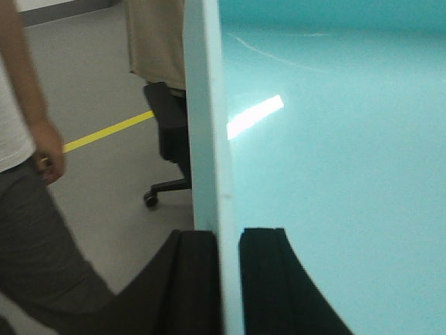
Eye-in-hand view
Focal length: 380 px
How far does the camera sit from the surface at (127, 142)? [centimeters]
Maybe 188.7 centimeters.
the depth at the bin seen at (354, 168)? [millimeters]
That's 215 millimeters.
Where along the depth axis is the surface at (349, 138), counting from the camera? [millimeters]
Roughly 220 millimeters from the viewpoint.
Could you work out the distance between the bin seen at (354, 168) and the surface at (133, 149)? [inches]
It's about 67.6 inches.
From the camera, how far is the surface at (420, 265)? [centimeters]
It's 20.3 centimeters away.
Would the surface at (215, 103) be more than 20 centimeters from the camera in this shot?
no
